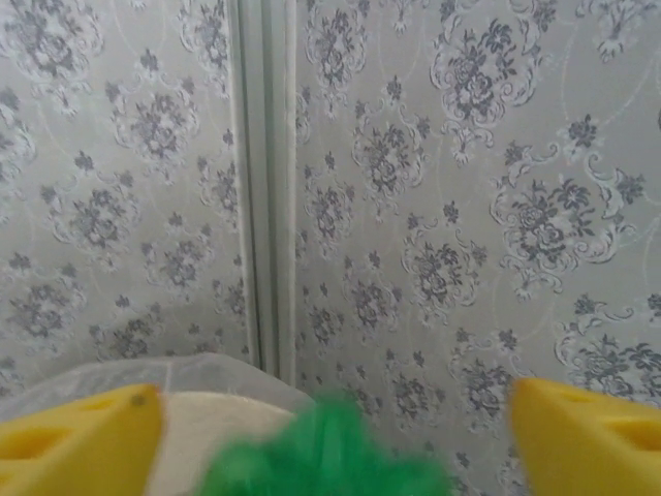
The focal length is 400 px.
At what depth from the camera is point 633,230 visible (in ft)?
0.58

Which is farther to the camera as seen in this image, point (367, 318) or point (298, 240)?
point (298, 240)

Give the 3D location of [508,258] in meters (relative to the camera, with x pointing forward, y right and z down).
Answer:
(0.230, 0.101, 0.006)

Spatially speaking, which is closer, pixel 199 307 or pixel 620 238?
pixel 620 238

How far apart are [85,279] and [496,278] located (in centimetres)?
31.2

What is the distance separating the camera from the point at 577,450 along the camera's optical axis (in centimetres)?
6.8

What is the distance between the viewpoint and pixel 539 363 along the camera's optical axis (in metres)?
0.24

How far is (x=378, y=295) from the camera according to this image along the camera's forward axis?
33.2 centimetres

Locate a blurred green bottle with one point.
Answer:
(331, 460)

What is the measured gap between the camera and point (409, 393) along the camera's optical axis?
1.122 ft

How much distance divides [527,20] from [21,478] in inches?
9.15

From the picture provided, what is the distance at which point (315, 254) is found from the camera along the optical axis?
1.260 feet

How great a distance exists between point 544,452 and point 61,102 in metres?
0.32

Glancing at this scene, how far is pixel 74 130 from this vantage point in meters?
0.28

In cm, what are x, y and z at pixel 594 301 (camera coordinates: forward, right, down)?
(20.0, 13.1, 2.6)

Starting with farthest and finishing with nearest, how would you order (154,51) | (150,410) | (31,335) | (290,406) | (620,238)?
(31,335) > (154,51) > (290,406) > (620,238) > (150,410)

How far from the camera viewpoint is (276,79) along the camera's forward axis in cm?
32.4

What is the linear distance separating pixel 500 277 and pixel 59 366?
36.0 cm
